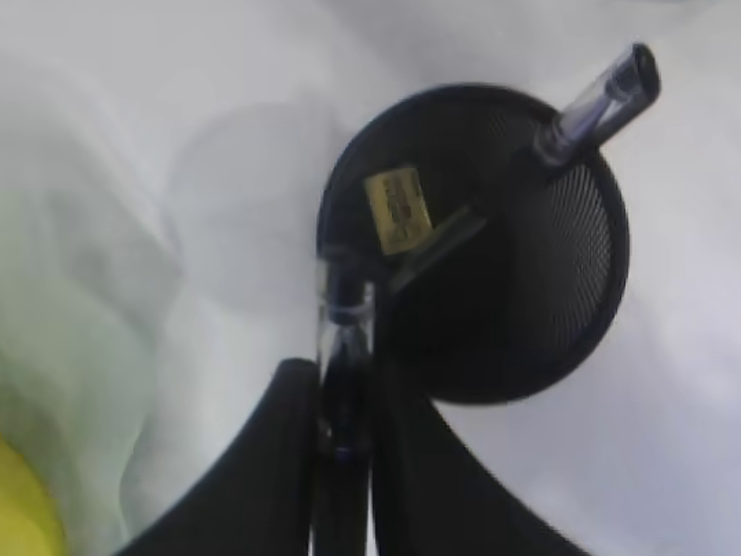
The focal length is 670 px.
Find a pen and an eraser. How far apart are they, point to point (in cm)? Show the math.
Pen: pixel (344, 304), depth ≈ 10.6 cm
Eraser: pixel (397, 207), depth ≈ 26.4 cm
Offset across the image ≈ 3.2 cm
Depth offset = 26.4 − 10.6 = 15.8 cm
Total distance = √(offset across the image² + depth offset²) = √(3.2² + 15.8²) = 16.1 cm
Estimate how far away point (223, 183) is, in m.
0.28
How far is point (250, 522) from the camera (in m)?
0.07
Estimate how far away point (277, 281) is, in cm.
28.0
